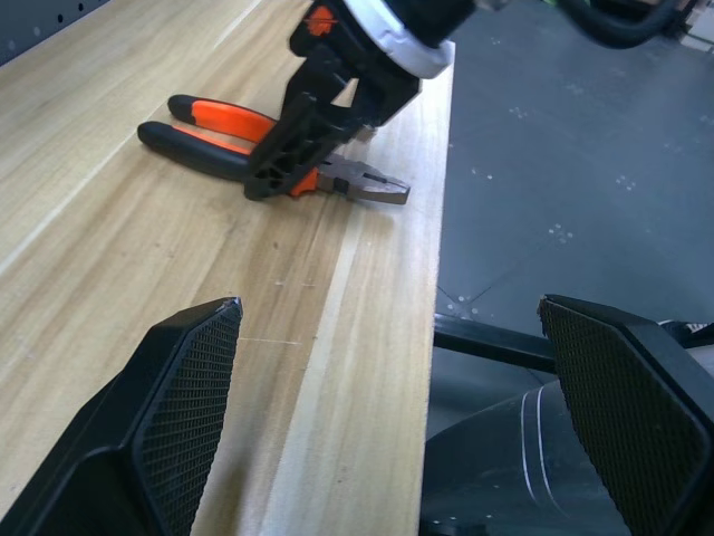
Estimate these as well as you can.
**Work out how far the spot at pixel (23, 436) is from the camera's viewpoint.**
5.8in

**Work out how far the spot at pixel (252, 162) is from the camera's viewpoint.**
8.7in

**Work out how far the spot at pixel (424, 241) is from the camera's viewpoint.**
9.8in

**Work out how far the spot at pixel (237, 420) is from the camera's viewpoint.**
6.6in

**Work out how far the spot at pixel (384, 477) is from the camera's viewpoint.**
6.6in

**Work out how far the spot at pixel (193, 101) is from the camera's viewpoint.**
10.6in

